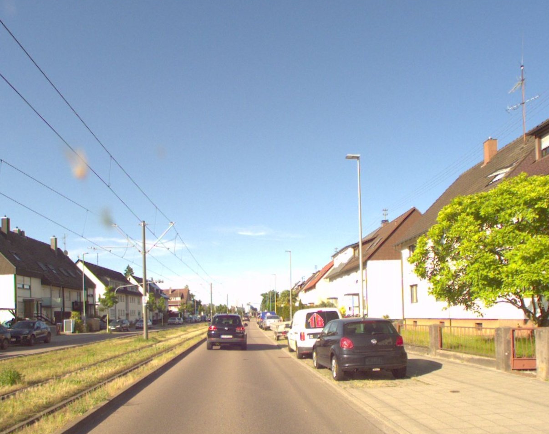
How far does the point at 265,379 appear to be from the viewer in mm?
10484

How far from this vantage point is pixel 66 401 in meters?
7.33

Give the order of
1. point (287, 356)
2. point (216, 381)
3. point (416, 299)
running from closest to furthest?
point (216, 381)
point (287, 356)
point (416, 299)

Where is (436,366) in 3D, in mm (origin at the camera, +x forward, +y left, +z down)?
(11384, -4150, 3832)

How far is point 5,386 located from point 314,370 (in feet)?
25.9

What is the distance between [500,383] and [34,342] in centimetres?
2668

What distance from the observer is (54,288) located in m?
51.4

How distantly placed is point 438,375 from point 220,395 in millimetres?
5156

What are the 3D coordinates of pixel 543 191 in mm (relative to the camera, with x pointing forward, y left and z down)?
(11169, -6047, -443)

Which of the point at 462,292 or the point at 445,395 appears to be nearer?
the point at 445,395

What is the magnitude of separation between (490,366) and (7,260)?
45.8 m

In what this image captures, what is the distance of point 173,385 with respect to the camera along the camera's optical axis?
367 inches

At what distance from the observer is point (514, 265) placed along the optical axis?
11.2 m

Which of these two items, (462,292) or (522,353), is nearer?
(522,353)

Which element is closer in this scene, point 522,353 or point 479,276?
point 522,353

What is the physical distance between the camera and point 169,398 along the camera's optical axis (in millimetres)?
7806

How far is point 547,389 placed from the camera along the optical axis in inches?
309

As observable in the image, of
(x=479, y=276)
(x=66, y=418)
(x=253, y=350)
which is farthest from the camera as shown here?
(x=253, y=350)

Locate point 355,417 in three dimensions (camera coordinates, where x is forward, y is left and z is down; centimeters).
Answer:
(642, -123, 299)

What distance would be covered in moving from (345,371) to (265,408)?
3719mm

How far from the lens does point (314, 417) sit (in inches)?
250

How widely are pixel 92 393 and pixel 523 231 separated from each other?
39.8 feet

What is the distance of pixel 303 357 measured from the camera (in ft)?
51.0
